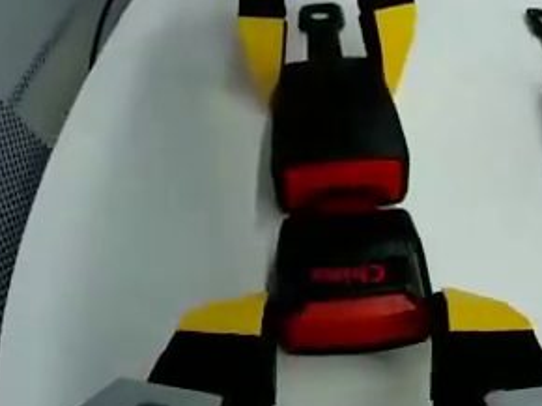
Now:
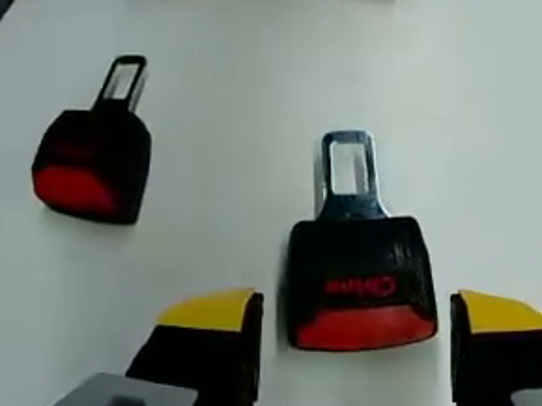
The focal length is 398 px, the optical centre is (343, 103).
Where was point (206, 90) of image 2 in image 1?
hidden
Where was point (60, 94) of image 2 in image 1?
out of view
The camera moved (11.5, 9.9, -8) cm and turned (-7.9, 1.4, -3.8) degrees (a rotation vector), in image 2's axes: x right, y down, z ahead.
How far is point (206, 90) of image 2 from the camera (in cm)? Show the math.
Same point in image 1: hidden, so can't triangulate
Depth by eye: about 20.3 cm
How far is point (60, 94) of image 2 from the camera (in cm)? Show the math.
Same point in image 1: out of view, so can't triangulate
Depth by eye: about 19.4 cm
